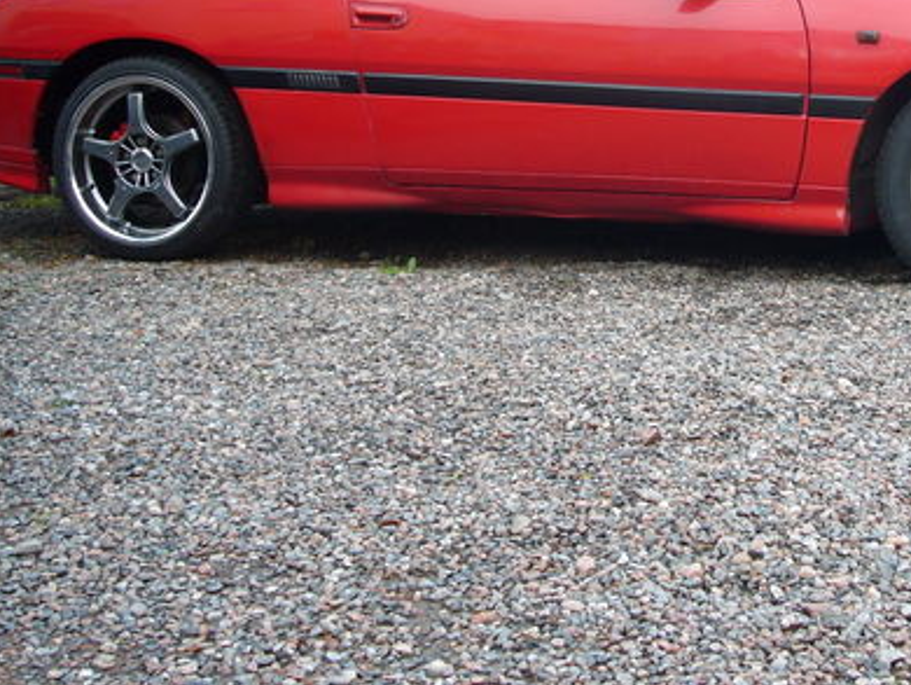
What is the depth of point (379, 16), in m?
5.07
